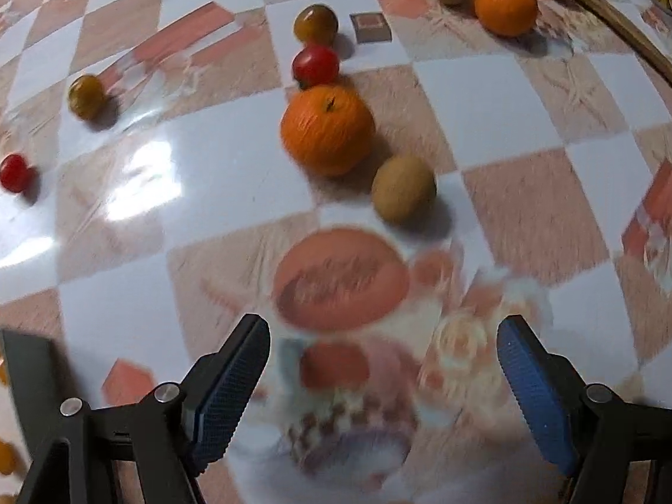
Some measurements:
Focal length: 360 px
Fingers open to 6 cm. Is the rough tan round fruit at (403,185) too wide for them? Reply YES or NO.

NO

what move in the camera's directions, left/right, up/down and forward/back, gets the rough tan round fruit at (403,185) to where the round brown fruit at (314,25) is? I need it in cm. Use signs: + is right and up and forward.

[-4.0, +8.1, +2.4]

